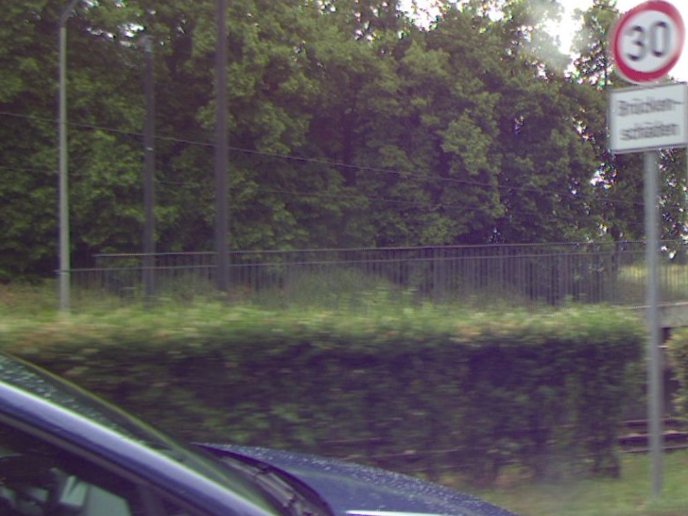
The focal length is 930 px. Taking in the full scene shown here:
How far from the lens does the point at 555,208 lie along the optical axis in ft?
140

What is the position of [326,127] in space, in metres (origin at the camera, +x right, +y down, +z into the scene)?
(-0.79, -6.96, 52.55)

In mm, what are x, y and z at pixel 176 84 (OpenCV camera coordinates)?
(-6293, -6405, 37688)

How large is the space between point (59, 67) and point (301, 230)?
458 inches

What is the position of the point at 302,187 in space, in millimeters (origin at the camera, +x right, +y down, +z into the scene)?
(-1564, -2811, 39538)

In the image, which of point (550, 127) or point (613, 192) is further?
point (613, 192)

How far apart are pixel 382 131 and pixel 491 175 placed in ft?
17.3

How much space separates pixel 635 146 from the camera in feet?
21.1

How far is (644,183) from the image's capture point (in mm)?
45672

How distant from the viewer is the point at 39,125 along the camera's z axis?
112ft

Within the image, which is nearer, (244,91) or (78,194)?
(78,194)

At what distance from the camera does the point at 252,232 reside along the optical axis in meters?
36.3

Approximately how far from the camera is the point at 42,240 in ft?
111

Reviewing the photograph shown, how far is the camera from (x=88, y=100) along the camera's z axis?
34879mm

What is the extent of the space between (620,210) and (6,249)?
28.0 m

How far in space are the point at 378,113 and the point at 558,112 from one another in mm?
8760

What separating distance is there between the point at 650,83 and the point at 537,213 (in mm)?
36655

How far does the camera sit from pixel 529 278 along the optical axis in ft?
140

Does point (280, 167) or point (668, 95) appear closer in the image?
point (668, 95)

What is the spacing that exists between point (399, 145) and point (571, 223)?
9.29 meters

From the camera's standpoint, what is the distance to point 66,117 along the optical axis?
34580mm

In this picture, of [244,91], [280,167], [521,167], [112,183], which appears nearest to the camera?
[112,183]

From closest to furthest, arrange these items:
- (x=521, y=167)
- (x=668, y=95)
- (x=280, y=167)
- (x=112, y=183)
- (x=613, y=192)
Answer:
(x=668, y=95)
(x=112, y=183)
(x=280, y=167)
(x=521, y=167)
(x=613, y=192)
